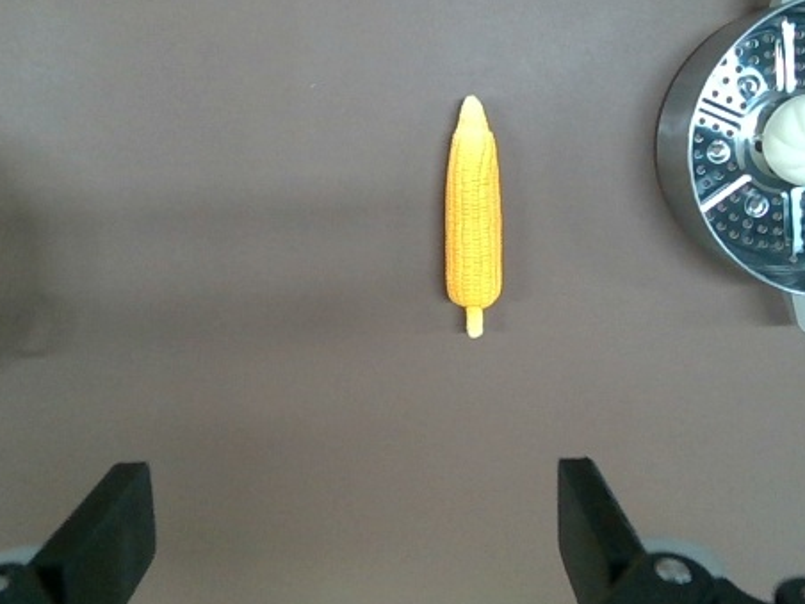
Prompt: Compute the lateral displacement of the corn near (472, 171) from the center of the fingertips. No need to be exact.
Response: Approximately 7 cm right.

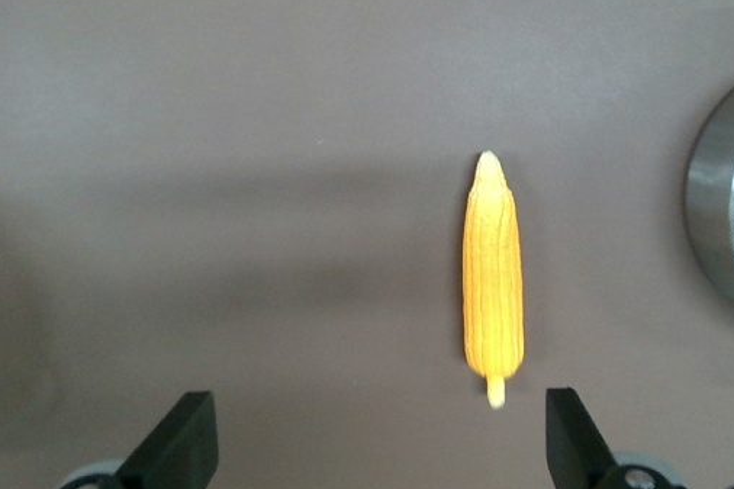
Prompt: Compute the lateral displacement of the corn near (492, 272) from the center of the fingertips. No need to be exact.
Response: Approximately 7 cm right.

